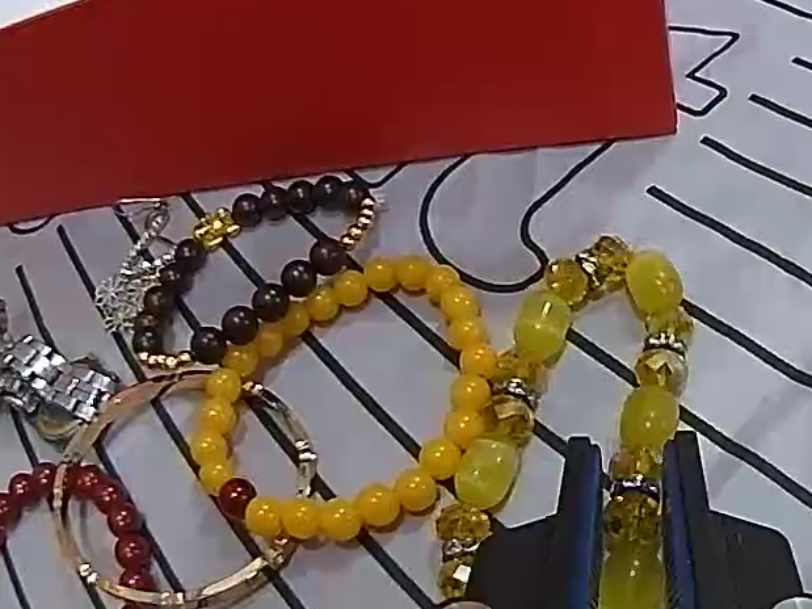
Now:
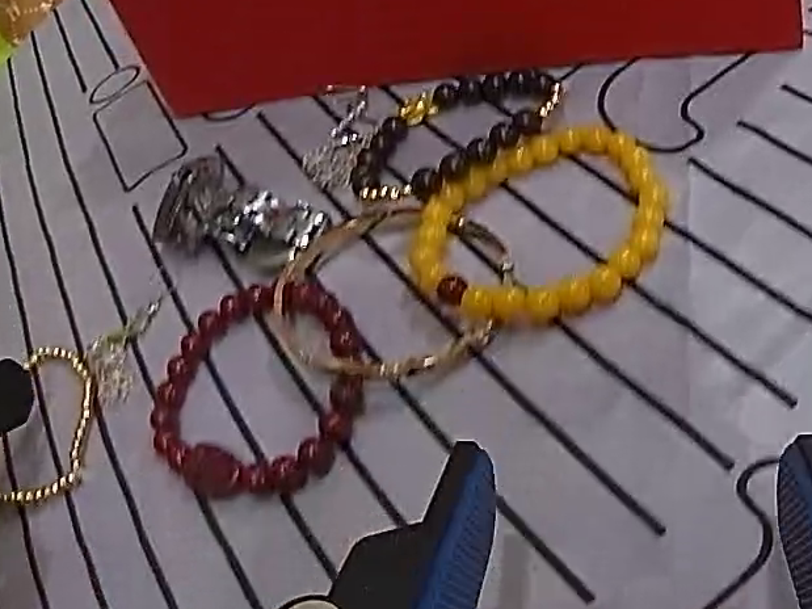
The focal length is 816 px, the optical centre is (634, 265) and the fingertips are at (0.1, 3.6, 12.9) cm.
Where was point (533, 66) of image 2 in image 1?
[350, 167]
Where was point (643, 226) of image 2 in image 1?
[464, 404]
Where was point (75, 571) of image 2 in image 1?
out of view
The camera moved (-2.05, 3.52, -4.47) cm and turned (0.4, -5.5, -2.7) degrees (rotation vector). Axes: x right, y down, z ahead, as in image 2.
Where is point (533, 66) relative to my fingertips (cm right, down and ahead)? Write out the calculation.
In image 1: (350, 167)
Lens distortion: small
Without the rotation = (350, 167) rotated by (-0.4, 5.5, 2.7) degrees = (440, 164)
Disparity in y = 164 - 66 = 98 px
Pixels from centre = 164 - 265 = -101 px
Depth = (focal length × move down - pixels from centre × move ahead) / disparity = (816 × 3.52 - (-101) × (-4.47)) / 98 = (2872.32 - 451.47) / 98 = 2420.85 / 98 = 24.7 cm
Right of the camera ≈ -3.1 cm
Down from the camera ≈ -6.2 cm
From the fingertips = (right, down, depth) - fingertips = (-3.1, -6.2, 24.7) - (0.1, 3.6, 12.9) = (-3.2, -9.8, 11.8) cm
Is that point where the fingertips would close? no
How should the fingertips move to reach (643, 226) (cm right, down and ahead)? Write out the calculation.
In image 1: (464, 404)
Lens distortion: small
Without the rotation = (464, 404) rotated by (-0.4, 5.5, 2.7) degrees = (538, 401)
Disparity in y = 401 - 226 = 175 px
Pixels from centre = 401 - 265 = 136 px
Depth = (focal length × move down - pixels from centre × move ahead) / disparity = (816 × 3.52 - 136 × (-4.47)) / 175 = (2872.32 - (-607.92)) / 175 = 3480.24 / 175 = 19.9 cm
Right of the camera = (x - centre x) × depth / focal length = (643 - 634) × 19.9 / 816 = 0.2 cm
Down from the camera = (y - centre y) × depth / focal length = (226 - 265) × 19.9 / 816 = -1.0 cm
From the fingertips = (right, down, depth) - fingertips = (0.2, -1.0, 19.9) - (0.1, 3.6, 12.9) = (0.1, -4.6, 7.0) cm
Is that point where the fingertips would close? no
